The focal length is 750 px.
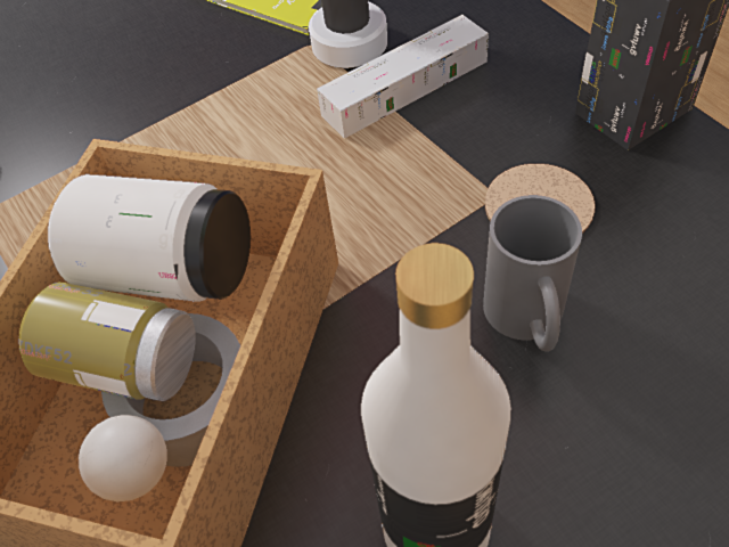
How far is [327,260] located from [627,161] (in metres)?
0.314

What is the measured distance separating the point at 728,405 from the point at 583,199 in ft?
0.728

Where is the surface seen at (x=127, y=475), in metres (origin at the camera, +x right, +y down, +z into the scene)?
(-0.152, 0.130, 0.482)

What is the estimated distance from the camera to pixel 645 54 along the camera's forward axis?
0.650 metres

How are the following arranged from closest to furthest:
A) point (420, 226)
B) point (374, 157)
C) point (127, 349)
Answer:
point (127, 349), point (420, 226), point (374, 157)

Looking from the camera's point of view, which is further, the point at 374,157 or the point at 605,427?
the point at 374,157

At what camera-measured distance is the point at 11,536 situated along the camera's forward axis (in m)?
0.493

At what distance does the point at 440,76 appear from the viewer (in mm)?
798

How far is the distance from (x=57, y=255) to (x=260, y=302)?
15.3 cm

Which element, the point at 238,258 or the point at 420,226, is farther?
the point at 420,226

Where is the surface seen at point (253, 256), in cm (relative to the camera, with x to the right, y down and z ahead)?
(-10.2, -1.5, 68.7)

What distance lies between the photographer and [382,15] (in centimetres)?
83.6

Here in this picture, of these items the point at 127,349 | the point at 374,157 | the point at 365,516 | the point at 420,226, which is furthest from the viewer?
the point at 374,157

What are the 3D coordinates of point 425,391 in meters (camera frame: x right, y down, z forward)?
(0.027, 0.053, 0.337)

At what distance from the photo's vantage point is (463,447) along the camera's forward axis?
0.354m

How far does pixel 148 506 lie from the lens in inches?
21.83

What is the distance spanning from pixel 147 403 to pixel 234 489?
14.2 centimetres

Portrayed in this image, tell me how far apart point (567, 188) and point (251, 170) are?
0.990ft

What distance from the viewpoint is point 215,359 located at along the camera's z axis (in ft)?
2.009

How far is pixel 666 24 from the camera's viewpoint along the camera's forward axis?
2.039 ft

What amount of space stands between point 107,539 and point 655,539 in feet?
1.176

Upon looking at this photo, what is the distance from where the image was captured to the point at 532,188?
0.708 m

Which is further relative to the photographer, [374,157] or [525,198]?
[374,157]
